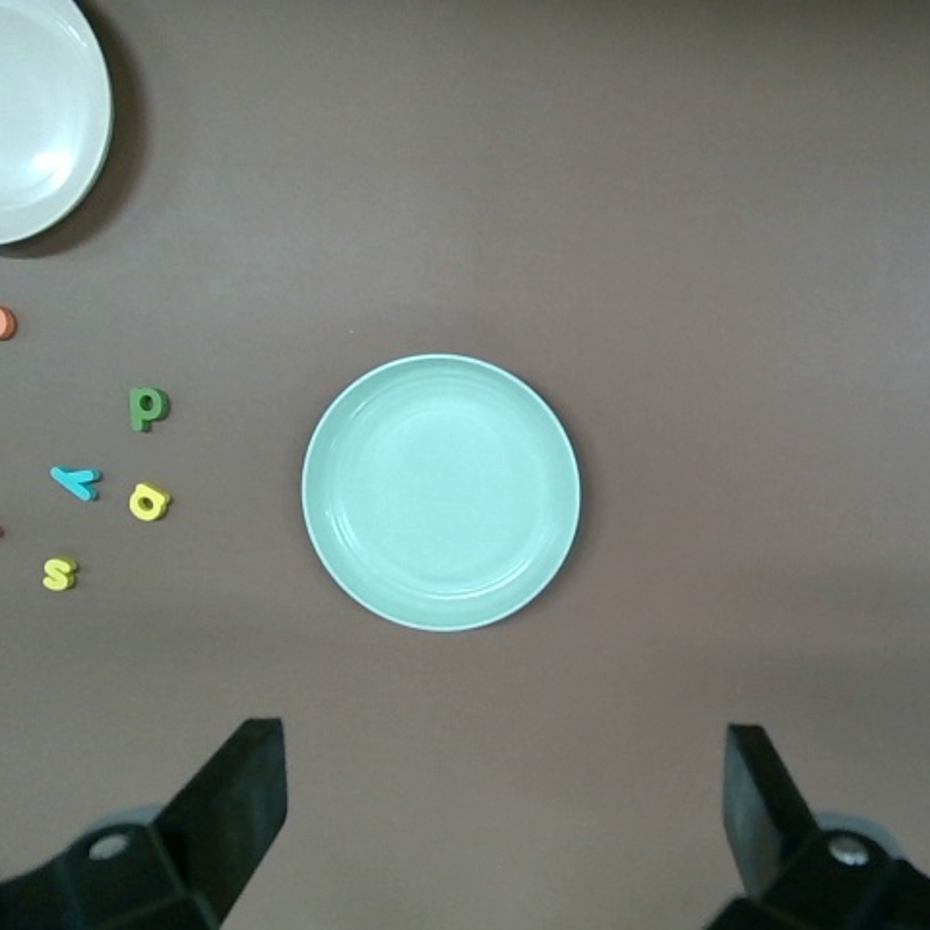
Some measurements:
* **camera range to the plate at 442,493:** 55 cm
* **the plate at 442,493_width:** 20 cm
